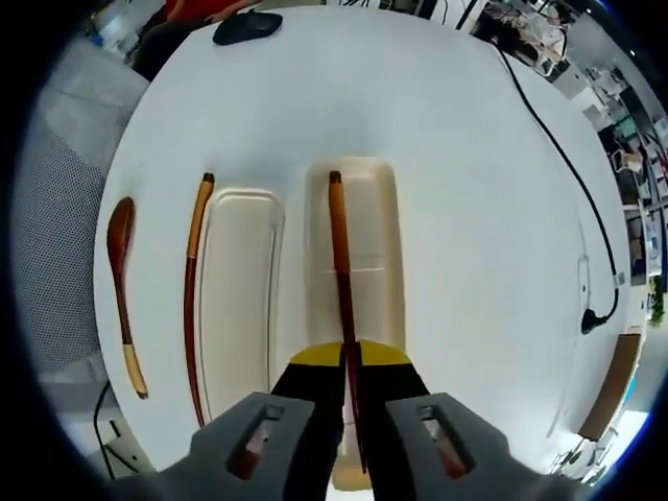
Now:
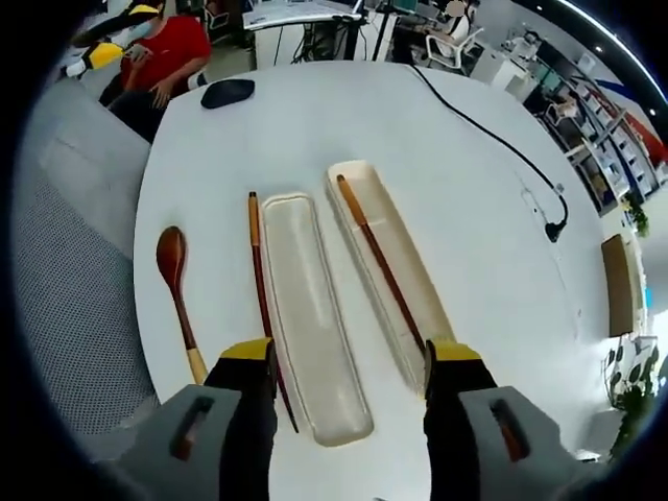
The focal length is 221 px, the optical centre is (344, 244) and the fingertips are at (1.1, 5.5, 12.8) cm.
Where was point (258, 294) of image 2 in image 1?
[184, 321]
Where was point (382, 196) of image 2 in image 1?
[389, 214]
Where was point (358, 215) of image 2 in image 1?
[340, 243]
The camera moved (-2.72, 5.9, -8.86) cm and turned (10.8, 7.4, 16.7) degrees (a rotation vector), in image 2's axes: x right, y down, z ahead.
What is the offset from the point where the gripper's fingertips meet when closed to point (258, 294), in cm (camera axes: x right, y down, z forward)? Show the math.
Same point in image 1: (184, 321)
Lens distortion: too large to triangulate
Depth by eye ≈ 17.9 cm
Right of the camera ≈ -7.5 cm
Down from the camera ≈ 4.3 cm
From the fingertips = (right, down, depth) - fingertips = (-7.5, 4.3, 17.9) - (1.1, 5.5, 12.8) = (-8.6, -1.2, 5.1) cm
Is that point where the fingertips would close? no
